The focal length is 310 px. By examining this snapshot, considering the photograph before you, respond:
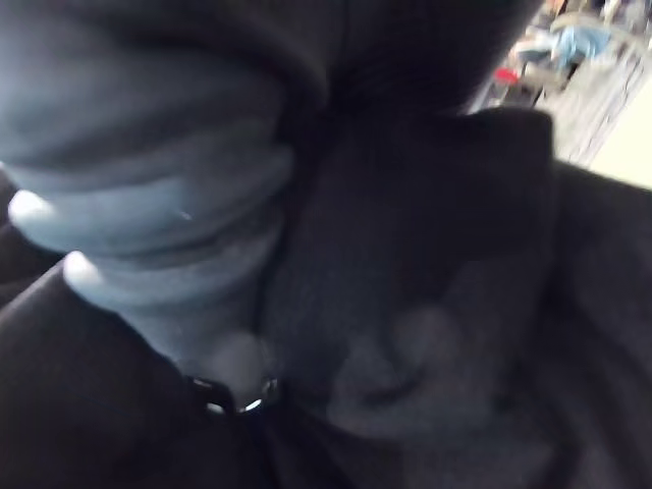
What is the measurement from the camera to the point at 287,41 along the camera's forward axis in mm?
48

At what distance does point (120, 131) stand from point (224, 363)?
5.8cm

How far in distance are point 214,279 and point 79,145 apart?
0.035 meters

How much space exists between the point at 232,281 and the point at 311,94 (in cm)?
4.2

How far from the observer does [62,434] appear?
0.076m

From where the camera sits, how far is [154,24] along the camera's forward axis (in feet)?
0.171

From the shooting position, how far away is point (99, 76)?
49 millimetres

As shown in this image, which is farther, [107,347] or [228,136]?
[107,347]

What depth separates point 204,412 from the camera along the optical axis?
8.4 centimetres

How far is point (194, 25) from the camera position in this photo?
0.047 metres

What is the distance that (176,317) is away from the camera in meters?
0.072

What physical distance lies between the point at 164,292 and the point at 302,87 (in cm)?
5.1

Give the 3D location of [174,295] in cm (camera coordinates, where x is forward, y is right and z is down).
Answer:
(6.8, -3.2, 0.9)

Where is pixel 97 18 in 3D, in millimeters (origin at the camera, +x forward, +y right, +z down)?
(61, -45, -48)

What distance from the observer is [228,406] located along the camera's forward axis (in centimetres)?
8.5

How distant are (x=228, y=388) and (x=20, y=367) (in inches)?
2.19

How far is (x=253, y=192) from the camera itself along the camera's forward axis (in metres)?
0.063

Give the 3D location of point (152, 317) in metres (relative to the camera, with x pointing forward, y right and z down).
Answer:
(0.071, -0.038, 0.014)
